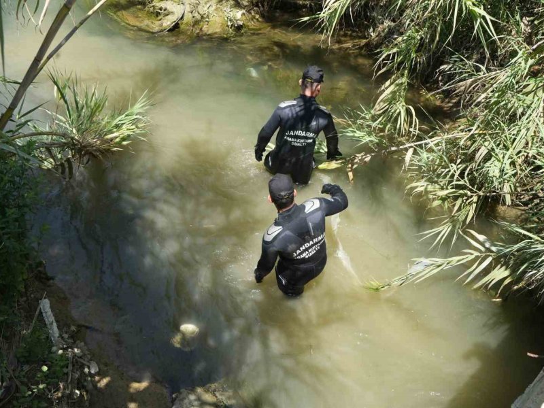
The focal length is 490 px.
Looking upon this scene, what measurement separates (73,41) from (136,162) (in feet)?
7.90

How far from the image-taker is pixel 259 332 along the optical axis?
383 cm

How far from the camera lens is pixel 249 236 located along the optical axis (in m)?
4.45

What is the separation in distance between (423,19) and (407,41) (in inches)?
9.2

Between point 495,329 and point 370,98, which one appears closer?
point 495,329

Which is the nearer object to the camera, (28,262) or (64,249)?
(28,262)

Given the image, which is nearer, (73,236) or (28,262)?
(28,262)

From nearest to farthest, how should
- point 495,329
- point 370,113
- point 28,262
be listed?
point 28,262 → point 495,329 → point 370,113

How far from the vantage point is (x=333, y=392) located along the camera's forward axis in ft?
11.6

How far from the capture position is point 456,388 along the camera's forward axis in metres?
3.57

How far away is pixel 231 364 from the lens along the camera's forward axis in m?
3.60

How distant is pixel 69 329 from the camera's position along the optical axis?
3.44 m

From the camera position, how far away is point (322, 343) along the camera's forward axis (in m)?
3.81

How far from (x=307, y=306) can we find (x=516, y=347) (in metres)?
1.67

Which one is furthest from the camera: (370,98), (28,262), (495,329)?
(370,98)

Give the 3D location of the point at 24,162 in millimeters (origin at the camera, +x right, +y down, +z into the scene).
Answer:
(-1381, -233, 2745)

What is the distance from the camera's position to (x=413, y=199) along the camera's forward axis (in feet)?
15.7

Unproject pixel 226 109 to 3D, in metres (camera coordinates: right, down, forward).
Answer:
(-0.52, -1.10, 5.64)

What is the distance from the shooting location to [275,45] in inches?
262

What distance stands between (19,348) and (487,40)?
4.92m

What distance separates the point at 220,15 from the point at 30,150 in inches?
166

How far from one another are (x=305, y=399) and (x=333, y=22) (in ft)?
11.2

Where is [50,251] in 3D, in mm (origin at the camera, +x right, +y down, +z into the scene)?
(-1818, 394, 4041)
